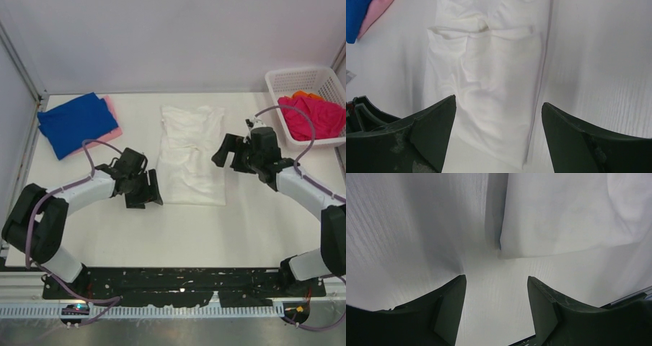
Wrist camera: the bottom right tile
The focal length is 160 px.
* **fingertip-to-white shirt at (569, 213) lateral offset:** right by 7.1 centimeters
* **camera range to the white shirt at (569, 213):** 14.9 centimeters
